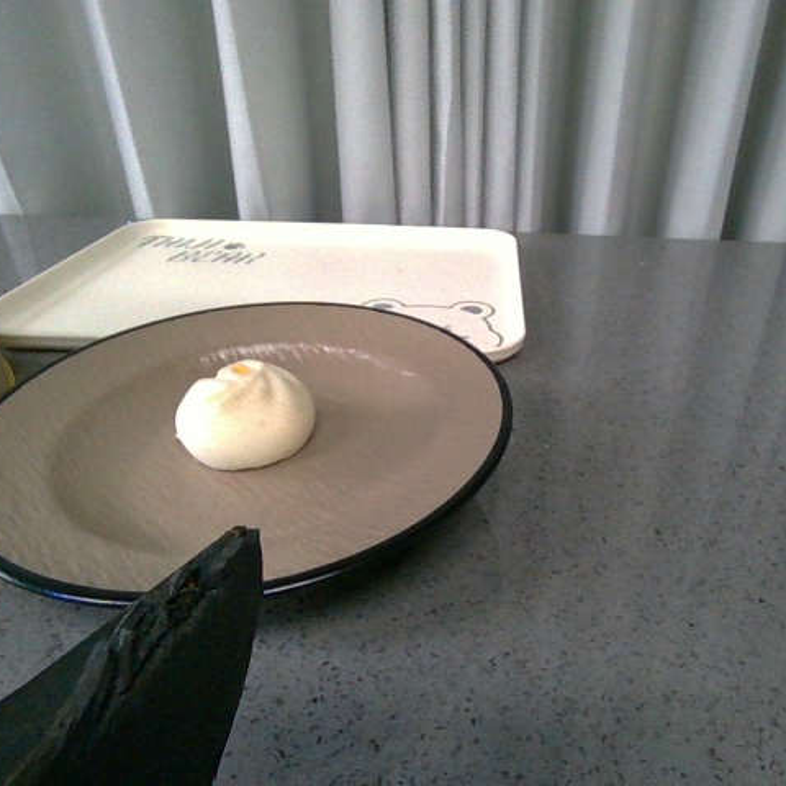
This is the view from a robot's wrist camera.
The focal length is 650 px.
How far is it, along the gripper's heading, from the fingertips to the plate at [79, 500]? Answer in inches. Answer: 4.9 inches in the pointing direction.
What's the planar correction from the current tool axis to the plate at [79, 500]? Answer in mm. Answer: The gripper should go 158 millimetres to the left and 92 millimetres down.
